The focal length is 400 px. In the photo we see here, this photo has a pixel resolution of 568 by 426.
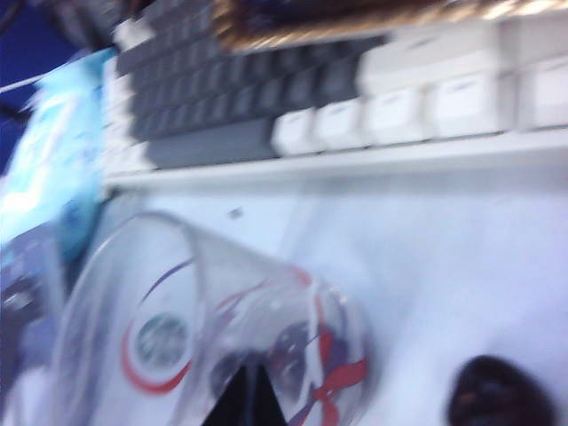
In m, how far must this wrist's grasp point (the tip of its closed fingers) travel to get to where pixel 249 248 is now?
0.13

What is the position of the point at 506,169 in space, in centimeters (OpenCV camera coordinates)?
(8.1, -1.6, 15.2)

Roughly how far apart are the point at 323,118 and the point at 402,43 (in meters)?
0.04

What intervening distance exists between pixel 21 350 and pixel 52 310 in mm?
42

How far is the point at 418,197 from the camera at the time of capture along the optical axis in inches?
6.75

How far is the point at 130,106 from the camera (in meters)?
0.29

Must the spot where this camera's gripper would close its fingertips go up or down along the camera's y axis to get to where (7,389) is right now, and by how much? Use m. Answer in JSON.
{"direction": "down", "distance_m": 0.084}

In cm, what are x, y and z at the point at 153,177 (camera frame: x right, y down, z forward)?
(-9.0, -2.2, 26.9)

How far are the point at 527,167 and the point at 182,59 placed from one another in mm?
200

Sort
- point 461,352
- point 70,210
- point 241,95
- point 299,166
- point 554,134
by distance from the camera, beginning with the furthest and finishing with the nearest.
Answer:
point 70,210, point 241,95, point 299,166, point 461,352, point 554,134

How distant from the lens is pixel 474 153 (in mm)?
132

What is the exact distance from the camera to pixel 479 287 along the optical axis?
0.14 metres

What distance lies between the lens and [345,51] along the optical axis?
164mm

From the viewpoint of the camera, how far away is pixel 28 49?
49.4 cm

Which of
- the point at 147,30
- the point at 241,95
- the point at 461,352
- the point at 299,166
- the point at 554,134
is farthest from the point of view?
the point at 147,30

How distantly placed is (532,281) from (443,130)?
58 millimetres

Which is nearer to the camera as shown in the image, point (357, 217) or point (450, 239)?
point (450, 239)

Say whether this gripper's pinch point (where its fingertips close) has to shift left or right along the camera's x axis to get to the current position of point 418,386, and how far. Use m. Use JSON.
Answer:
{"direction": "right", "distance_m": 0.056}

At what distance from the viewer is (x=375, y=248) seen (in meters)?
0.18

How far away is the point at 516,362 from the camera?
0.13 m

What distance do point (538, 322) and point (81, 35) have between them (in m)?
0.42

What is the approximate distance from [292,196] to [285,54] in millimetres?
72

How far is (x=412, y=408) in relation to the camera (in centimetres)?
14.6

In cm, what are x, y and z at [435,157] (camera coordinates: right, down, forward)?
(5.1, -1.9, 14.1)

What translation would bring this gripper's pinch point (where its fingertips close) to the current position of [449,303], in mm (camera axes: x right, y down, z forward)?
(68, -3, 54)

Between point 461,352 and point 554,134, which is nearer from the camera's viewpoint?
point 554,134

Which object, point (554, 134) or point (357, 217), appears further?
point (357, 217)
